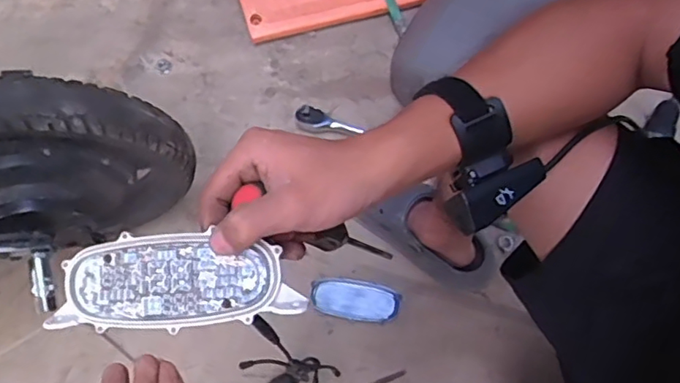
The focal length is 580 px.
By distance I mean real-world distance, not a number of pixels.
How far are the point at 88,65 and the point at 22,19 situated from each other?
0.570 feet

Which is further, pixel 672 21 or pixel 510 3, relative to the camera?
pixel 510 3

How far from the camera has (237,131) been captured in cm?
97.1

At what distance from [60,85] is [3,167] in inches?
4.86

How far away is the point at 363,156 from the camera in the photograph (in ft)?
1.145

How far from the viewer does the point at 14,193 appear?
0.659 meters

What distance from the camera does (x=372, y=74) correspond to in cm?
102.7

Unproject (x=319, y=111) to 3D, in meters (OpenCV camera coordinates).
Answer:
(-0.033, -0.131, 0.952)

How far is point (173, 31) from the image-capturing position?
1037mm

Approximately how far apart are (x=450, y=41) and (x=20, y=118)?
60.8 centimetres

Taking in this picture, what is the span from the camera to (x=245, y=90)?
39.23 inches

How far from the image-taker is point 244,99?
3.247 feet

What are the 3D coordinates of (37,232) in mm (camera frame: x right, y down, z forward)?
(-355, 48, 685)

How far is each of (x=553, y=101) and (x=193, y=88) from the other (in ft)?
2.432

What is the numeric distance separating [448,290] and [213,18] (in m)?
0.629

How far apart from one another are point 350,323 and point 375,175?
20.71 inches

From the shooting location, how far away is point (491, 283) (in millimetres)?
857

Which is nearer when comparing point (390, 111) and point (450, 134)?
point (450, 134)

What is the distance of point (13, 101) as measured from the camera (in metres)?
0.558

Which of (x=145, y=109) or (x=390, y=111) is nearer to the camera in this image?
(x=145, y=109)

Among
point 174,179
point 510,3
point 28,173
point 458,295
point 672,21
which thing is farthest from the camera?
point 510,3

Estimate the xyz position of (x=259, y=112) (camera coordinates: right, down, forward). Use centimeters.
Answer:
(-13.7, -13.5, 98.8)

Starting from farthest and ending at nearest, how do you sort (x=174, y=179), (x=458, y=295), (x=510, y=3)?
(x=510, y=3) > (x=458, y=295) > (x=174, y=179)
